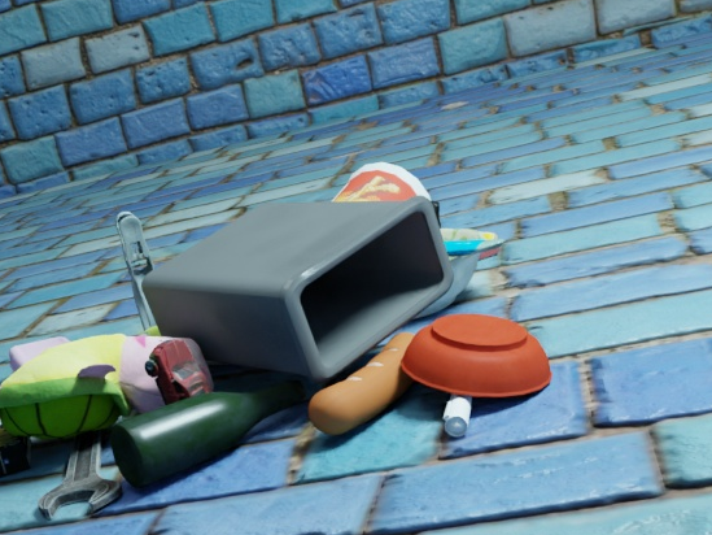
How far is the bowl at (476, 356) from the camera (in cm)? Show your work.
Edge pixels: (401, 361), (549, 361)
True size ≈ 12.0 cm
Size in the image = 549 - 401 = 148 px
Focal length ≈ 1190 px
Depth = focal length · true size / size in the image = 1190 · 12.0 / 148 = 96.5 cm
